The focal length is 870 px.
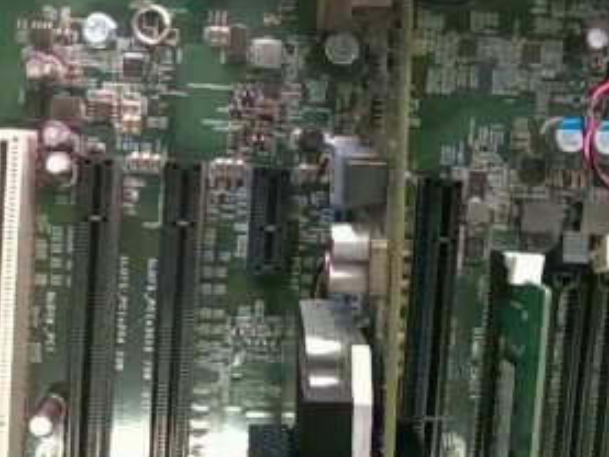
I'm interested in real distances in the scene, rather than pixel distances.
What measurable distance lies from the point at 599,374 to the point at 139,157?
0.417ft

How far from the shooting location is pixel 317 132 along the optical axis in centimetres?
21.1

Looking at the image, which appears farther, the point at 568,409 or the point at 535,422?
the point at 568,409

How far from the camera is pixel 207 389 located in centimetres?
21.6

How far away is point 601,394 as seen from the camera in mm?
222

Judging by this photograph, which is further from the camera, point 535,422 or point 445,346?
point 445,346

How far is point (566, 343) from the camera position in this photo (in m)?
0.219

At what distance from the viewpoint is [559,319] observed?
218 mm

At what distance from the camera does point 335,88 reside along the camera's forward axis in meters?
0.210

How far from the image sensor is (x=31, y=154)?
0.200m

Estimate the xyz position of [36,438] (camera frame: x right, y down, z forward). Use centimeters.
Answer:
(-6.5, 5.1, 21.2)

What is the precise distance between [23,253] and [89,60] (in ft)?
0.159

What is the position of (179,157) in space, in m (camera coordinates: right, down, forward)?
(-0.030, -0.018, 0.209)

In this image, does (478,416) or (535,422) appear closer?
(535,422)

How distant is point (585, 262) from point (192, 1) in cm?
11.2

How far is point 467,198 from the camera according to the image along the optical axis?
0.706 feet

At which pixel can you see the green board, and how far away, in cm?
(168, 106), 20.8 cm

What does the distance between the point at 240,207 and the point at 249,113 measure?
23 millimetres

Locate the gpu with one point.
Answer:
(339,389)
